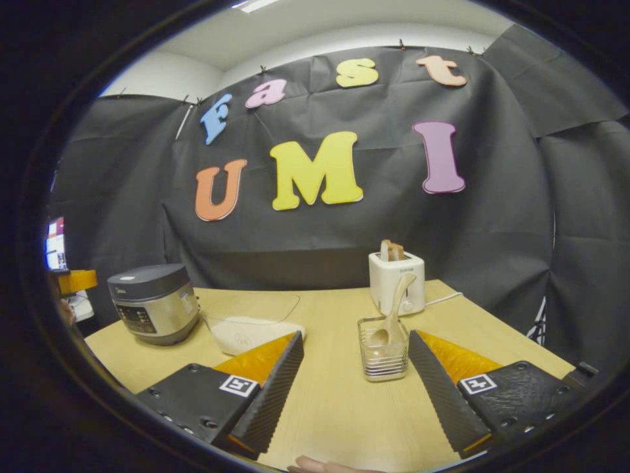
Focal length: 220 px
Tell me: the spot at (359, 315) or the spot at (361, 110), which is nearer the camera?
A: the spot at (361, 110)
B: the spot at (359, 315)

B

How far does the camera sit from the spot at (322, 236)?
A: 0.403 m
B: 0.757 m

B

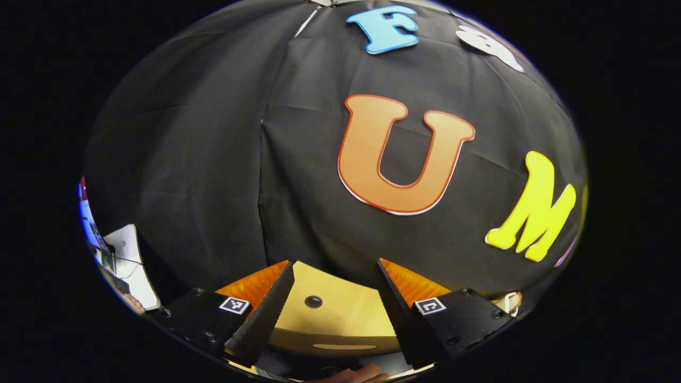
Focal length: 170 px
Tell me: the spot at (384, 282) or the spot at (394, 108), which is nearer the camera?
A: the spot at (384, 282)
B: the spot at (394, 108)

A

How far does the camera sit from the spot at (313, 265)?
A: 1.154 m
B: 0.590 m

B

